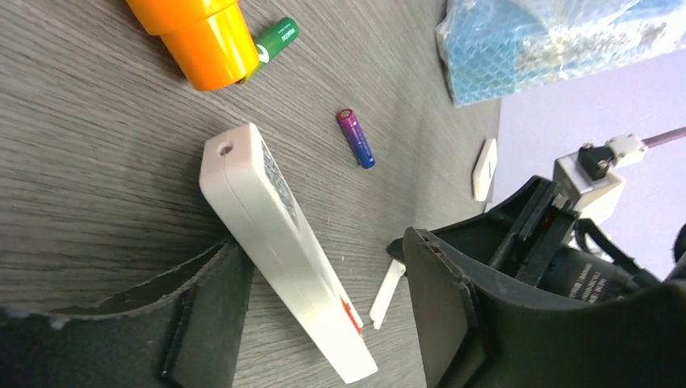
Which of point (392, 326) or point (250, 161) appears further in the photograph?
point (392, 326)

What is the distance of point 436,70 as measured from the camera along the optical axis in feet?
1.210

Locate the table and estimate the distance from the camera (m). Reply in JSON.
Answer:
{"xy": [96, 161], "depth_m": 0.100}

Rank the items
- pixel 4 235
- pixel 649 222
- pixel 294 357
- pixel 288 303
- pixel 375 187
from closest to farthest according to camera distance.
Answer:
pixel 4 235
pixel 288 303
pixel 294 357
pixel 375 187
pixel 649 222

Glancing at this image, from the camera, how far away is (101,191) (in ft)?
0.332

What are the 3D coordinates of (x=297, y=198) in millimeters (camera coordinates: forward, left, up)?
(180, 23, -2)

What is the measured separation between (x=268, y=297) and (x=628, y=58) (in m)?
0.398

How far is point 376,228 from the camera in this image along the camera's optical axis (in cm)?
26.4

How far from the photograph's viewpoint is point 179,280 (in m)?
0.090

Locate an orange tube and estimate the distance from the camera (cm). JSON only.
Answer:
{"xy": [201, 36], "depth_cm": 10.1}

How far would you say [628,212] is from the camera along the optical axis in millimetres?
661

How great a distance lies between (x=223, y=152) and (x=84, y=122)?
38 millimetres

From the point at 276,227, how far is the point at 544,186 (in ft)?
0.638

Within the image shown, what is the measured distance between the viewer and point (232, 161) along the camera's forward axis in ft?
0.356

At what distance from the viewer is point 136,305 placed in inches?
2.83

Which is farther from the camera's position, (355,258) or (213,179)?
(355,258)

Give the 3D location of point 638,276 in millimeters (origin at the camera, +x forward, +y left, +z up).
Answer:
(215, -183, -51)

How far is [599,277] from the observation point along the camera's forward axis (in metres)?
0.213

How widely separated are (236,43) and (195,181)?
5.1cm
